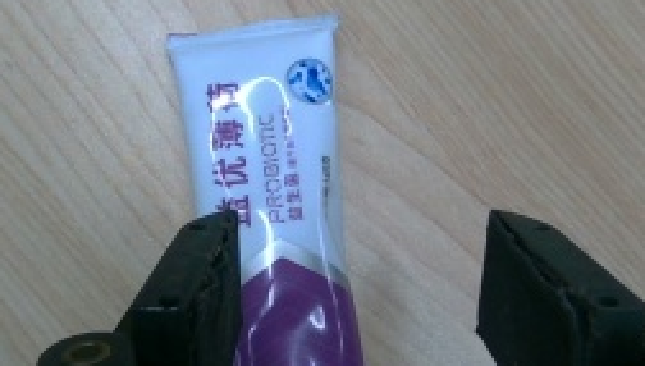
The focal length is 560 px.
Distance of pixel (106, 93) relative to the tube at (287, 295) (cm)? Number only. 7.6
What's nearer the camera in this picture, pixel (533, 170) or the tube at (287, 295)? tube at (287, 295)
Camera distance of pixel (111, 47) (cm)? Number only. 15.4
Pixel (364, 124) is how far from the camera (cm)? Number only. 15.7
